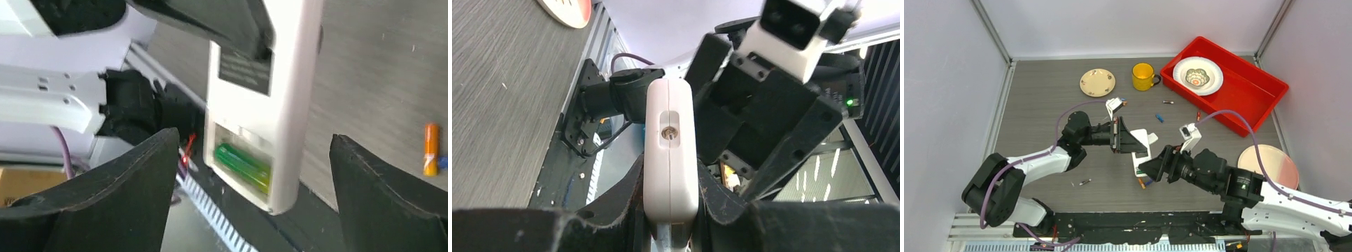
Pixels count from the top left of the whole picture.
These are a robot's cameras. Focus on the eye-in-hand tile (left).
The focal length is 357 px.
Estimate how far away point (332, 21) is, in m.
0.40
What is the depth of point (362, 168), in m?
0.10
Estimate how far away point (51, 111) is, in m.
0.38
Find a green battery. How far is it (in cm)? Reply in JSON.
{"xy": [240, 164], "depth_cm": 15.4}
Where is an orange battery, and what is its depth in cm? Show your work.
Position in the image: (432, 149)
Opposite edges: (431, 176), (433, 123)
Span in pixels = √((433 − 431)² + (176 − 123)²) = 53 px
Physical span ≈ 4.4 cm
Distance = focal length × physical span / span in pixels = 357 × 4.4 / 53 = 29.6 cm
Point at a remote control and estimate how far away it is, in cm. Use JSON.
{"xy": [277, 63], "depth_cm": 12.8}
